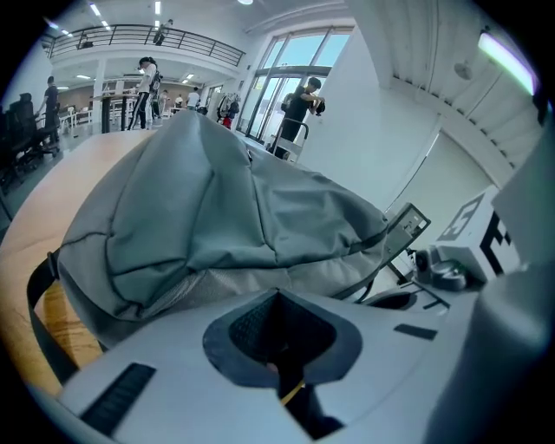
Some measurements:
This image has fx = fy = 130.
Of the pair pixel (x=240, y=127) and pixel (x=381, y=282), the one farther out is pixel (x=240, y=127).
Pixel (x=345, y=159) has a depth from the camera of 2.19 m.
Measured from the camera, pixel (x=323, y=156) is 2.48 m away.
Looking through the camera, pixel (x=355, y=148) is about 2.00 m away.
